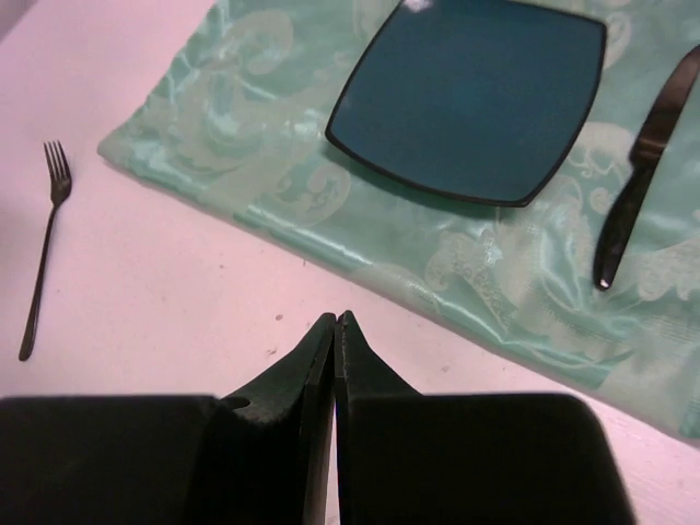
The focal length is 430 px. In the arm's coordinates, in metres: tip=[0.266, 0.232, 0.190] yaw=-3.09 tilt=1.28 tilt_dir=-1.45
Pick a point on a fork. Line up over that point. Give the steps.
Fork: at (61, 183)
Where the gripper would land: (399, 384)
Gap right in the picture: about -0.325 m
Gap up in the picture: about 0.204 m
Picture right, in the arm's axes = (cos(yaw), sin(yaw)) = (cos(-3.09), sin(-3.09)) = (-0.999, -0.052)
Picture up, in the arm's axes = (-sin(yaw), cos(yaw)) = (0.052, -0.999)
Move = gap right * picture right + gap up * picture up = -0.325 * (-0.999, -0.052) + 0.204 * (0.052, -0.999) = (0.335, -0.187) m
New position = tip + move = (0.266, 0.232) + (0.335, -0.187) = (0.601, 0.045) m
Distance to move = sqrt(0.335^2 + (-0.187)^2) = 0.384 m
Lined up already (within 0.02 m)? 0.384 >= 0.02, so no
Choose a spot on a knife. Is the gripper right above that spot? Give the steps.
Knife: at (657, 128)
Where the gripper would land: (399, 384)
Gap right in the picture: about 0.197 m
Gap up in the picture: about 0.168 m
Picture right, in the arm's axes = (cos(yaw), sin(yaw)) = (cos(-3.09), sin(-3.09)) = (-0.999, -0.052)
Picture up, in the arm's axes = (-sin(yaw), cos(yaw)) = (0.052, -0.999)
Move = gap right * picture right + gap up * picture up = 0.197 * (-0.999, -0.052) + 0.168 * (0.052, -0.999) = (-0.188, -0.178) m
New position = tip + move = (0.266, 0.232) + (-0.188, -0.178) = (0.078, 0.054) m
Distance to move = sqrt((-0.188)^2 + (-0.178)^2) = 0.259 m
Lined up (within 0.02 m)? 0.259 >= 0.02, so no
